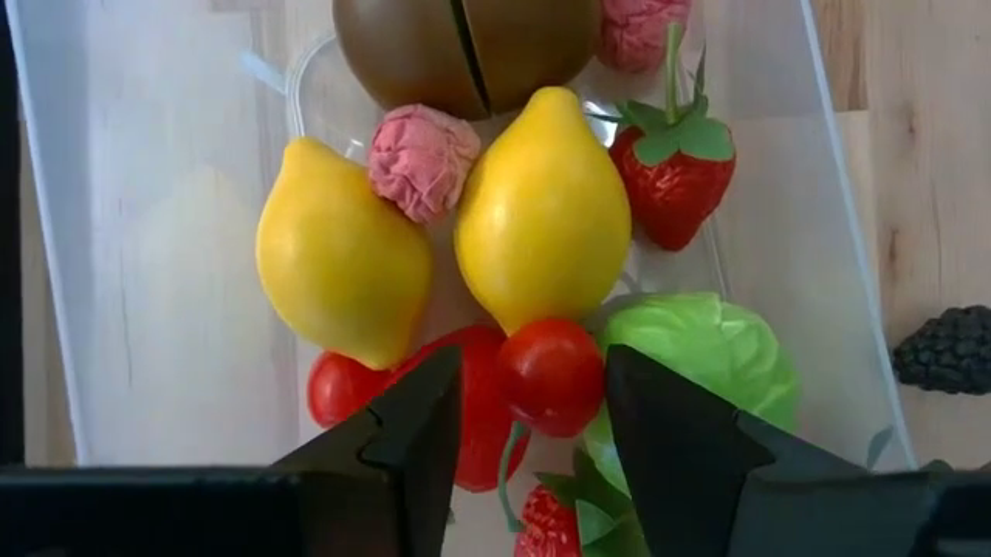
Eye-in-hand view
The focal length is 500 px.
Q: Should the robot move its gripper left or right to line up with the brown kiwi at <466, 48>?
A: left
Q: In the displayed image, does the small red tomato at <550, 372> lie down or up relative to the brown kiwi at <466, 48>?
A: down
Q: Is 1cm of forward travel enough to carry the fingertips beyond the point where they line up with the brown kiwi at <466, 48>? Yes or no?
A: no
